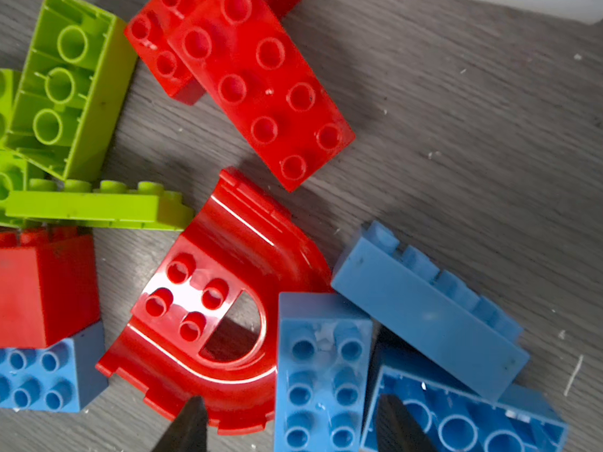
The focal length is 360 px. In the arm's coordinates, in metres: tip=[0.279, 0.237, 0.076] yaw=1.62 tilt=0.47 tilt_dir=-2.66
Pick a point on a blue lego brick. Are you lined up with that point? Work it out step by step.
Blue lego brick: at (323, 328)
Going straight down, the gripper lands at: (309, 364)
Offset right in the image: about 0.005 m
Offset up in the image: about 0.012 m
Image right, in the arm's axes = (cos(yaw), sin(yaw)) = (cos(1.62), sin(1.62)) = (-0.049, 0.999)
Image up, in the arm's axes = (-sin(yaw), cos(yaw)) = (-0.999, -0.049)
Move = offset right * image right + offset up * image up = 0.005 * (-0.049, 0.999) + 0.012 * (-0.999, -0.049) = (-0.012, 0.004) m
Goal = tip + move = (0.279, 0.237) + (-0.012, 0.004) = (0.267, 0.241) m
Distance to move = sqrt((-0.012)^2 + 0.004^2) = 0.013 m
Lined up (within 0.02 m)? 0.013 < 0.02, so yes
